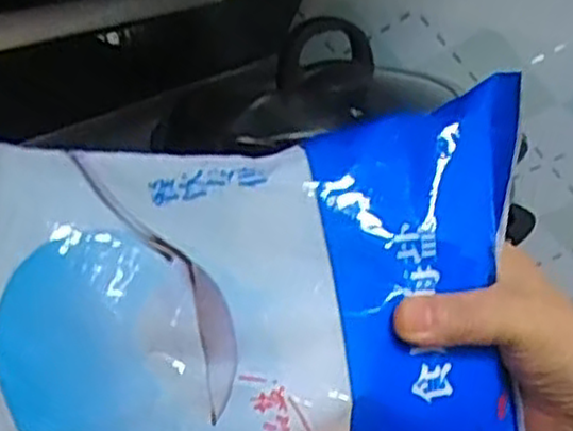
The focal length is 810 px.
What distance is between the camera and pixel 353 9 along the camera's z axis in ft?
2.63

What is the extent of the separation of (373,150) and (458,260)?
0.06 metres

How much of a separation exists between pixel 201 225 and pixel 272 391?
7.4cm

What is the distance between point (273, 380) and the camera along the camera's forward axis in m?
0.32

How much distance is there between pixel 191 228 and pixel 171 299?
31 mm

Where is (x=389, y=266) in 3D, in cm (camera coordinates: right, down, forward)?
(4.2, 2.1, 32.5)

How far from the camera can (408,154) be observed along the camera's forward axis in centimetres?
33.9

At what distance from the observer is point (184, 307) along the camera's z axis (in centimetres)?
32.4

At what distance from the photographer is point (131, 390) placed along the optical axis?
13.06 inches

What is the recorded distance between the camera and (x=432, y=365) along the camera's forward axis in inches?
12.85

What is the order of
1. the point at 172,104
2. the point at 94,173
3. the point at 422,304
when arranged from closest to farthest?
1. the point at 422,304
2. the point at 94,173
3. the point at 172,104

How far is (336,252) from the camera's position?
12.84 inches

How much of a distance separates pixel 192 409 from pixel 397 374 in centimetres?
8.4

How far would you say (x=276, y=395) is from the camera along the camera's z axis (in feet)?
1.05

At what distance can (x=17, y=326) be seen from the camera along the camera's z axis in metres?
0.33

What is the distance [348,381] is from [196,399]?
62mm

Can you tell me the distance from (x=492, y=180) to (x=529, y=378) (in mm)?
86

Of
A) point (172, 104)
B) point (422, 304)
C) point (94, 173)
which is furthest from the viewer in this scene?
point (172, 104)

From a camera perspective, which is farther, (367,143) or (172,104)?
(172,104)

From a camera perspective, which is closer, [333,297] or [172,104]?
[333,297]

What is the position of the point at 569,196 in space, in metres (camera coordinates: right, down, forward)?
(0.265, -0.019, 0.738)

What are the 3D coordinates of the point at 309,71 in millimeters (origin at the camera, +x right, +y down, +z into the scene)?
(18, -105, 611)
